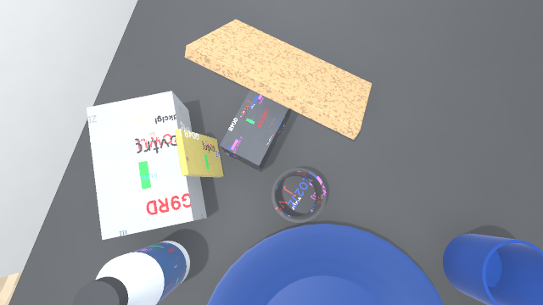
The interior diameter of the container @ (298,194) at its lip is 0.05 meters.
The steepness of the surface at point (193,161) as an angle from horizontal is 72 deg.
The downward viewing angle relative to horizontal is 81 deg.
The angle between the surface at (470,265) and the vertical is 0 deg.
